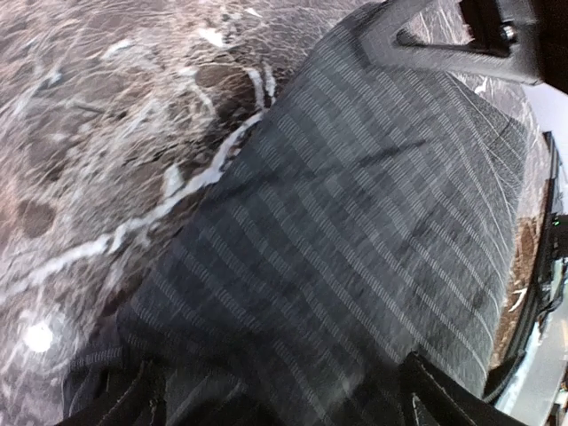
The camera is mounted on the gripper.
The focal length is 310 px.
Prompt: The spot at pixel (285, 71) vs the spot at pixel (303, 123): is the first one farther from the camera? Reply YES or NO.
Response: YES

Prompt: Give me the range from the camera to the spot at pixel (88, 324). Use m.
Response: 0.099 metres

Prompt: From this vantage point, how far off is the spot at pixel (143, 169)? Use m.
Response: 0.114 metres

Prompt: How far are the spot at pixel (401, 28) and the spot at pixel (285, 71) from each other? Use m.
Response: 0.065 metres

Prompt: What's the range from the camera to the spot at pixel (401, 28)? Use m.
Response: 0.098 metres

Prompt: Tell me the distance from the viewpoint to the spot at pixel (91, 224). Use m.
Response: 0.103 metres

Prompt: Tell me the distance between the camera and the spot at pixel (224, 198). Use m.
Response: 0.112 metres

Prompt: What's the spatial distance between the spot at pixel (303, 123) and the spot at pixel (91, 224)? Use m.
Response: 0.093 metres

